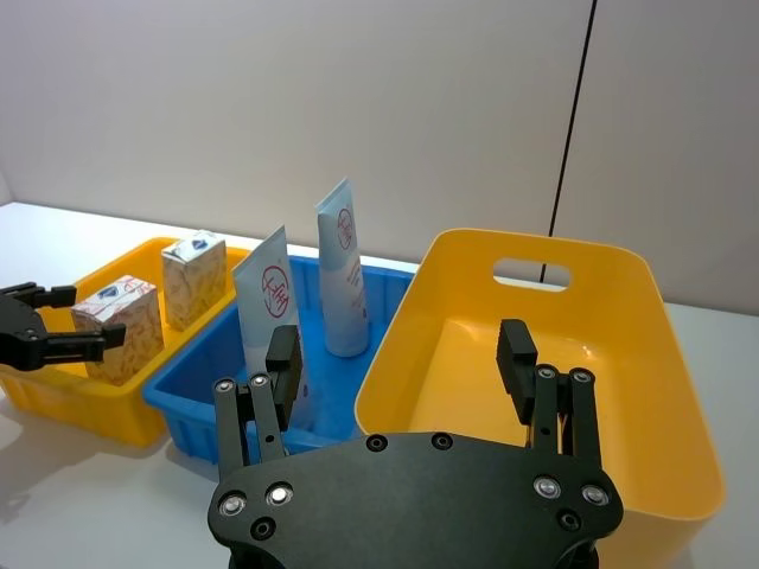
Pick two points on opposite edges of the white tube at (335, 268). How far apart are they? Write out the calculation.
True span ≈ 3.7 cm
Edge pixels: (320, 270), (359, 266)
Span in pixels = √((359 − 320)² + (270 − 266)²) = 39 px
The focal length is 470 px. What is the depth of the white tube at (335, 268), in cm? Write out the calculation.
Distance = focal length × true span / span in pixels = 470 × 3.7 / 39 = 44.6 cm
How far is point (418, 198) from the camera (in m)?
0.625
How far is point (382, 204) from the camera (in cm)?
64.2
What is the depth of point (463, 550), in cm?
9.8
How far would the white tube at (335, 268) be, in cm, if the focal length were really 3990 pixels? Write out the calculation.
Distance = focal length × true span / span in pixels = 3990 × 3.7 / 39 = 378.5 cm
